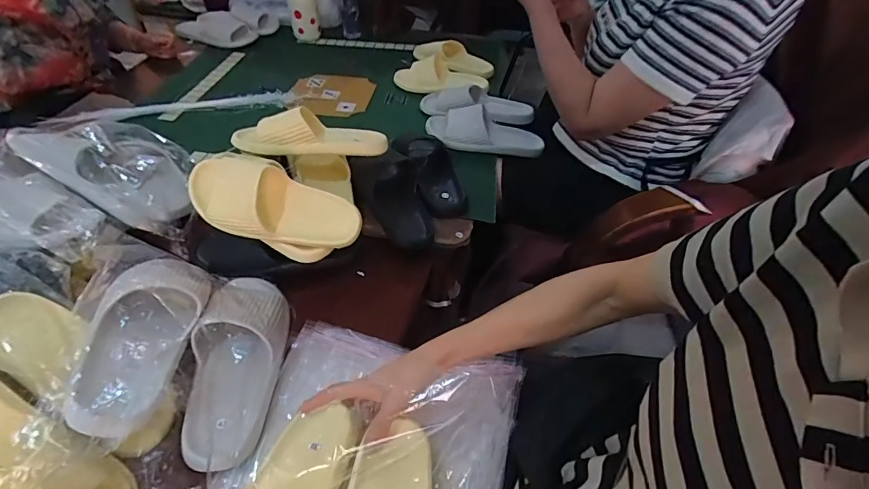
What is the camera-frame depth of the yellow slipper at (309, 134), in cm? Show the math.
Edge pixels: (231, 135), (387, 137)
Actual span across the view ≈ 25.6 cm
Span in the image = √((387 - 231)² + (137 - 135)²) = 156 px
Focal length ≈ 430 px
Depth = focal length · actual span / span in the image = 430 · 25.6 / 156 = 70.6 cm
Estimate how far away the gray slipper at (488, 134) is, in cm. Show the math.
Edge pixels: (425, 128), (542, 140)
Actual span across the view ≈ 26.1 cm
Span in the image = √((542 - 425)² + (140 - 128)²) = 118 px
Depth = focal length · actual span / span in the image = 430 · 26.1 / 118 = 95.1 cm
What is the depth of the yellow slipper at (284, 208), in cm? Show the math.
Edge pixels: (187, 183), (361, 222)
Actual span across the view ≈ 26.0 cm
Span in the image = √((361 - 187)² + (222 - 183)²) = 178 px
Depth = focal length · actual span / span in the image = 430 · 26.0 / 178 = 62.8 cm
